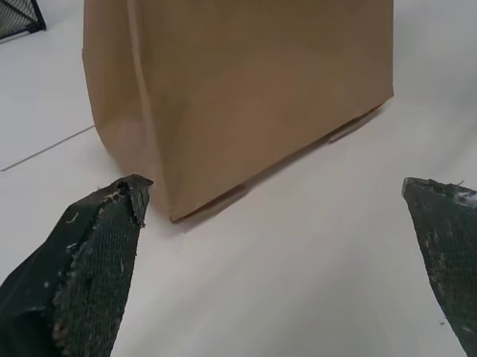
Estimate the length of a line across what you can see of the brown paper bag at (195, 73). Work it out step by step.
Actual size ≈ 22.0 cm
Edge pixels: (86, 75), (392, 72)
Size in pixels = sqrt((392 - 86)^2 + (75 - 72)^2) = 306 px
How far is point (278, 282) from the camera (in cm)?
21.0
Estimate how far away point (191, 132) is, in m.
0.204
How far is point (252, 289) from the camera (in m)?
0.208
